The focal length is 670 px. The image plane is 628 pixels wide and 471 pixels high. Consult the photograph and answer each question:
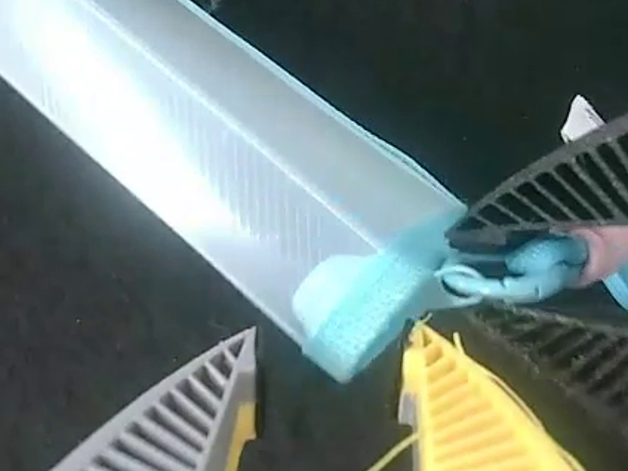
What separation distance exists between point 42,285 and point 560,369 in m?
0.220

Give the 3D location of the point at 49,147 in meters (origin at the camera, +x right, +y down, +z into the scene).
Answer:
(-0.112, -0.037, 0.291)

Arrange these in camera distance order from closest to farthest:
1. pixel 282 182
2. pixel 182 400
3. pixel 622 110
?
pixel 182 400 < pixel 282 182 < pixel 622 110

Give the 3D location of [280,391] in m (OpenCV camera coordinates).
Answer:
(-0.012, 0.057, 0.244)

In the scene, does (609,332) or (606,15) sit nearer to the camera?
(609,332)

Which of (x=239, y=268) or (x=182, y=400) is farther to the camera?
(x=239, y=268)

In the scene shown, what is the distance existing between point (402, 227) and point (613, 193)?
0.045m

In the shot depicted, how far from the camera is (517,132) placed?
24.4 cm

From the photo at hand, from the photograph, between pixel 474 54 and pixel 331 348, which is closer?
pixel 331 348

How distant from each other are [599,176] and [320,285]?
6.1 centimetres

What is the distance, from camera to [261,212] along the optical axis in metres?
0.157

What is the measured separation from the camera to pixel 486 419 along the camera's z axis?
0.316 ft

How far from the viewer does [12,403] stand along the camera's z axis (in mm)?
273

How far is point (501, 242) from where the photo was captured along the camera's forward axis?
0.143 metres

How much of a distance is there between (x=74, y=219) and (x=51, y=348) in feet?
0.173

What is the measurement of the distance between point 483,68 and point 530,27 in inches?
0.89

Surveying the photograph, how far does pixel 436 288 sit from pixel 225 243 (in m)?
0.050

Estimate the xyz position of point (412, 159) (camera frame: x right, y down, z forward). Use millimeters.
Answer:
(37, -29, 252)

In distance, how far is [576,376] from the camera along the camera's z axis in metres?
0.123

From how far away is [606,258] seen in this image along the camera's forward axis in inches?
6.01

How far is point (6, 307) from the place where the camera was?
0.924ft

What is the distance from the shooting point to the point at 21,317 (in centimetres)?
27.9

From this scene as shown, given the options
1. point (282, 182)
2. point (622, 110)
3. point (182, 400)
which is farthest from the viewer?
point (622, 110)
